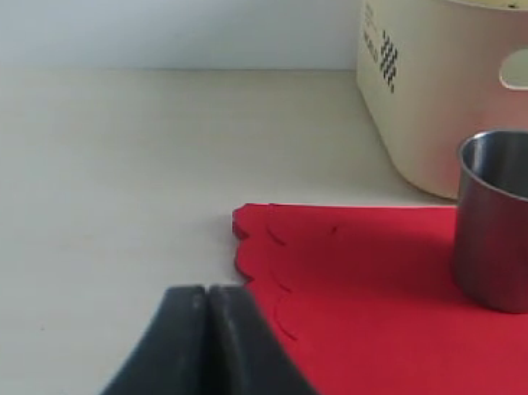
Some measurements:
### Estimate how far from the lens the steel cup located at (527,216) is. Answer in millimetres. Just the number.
345

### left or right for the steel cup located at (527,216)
right

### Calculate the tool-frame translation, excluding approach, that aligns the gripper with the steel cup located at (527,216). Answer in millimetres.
153 to the right, 80 down

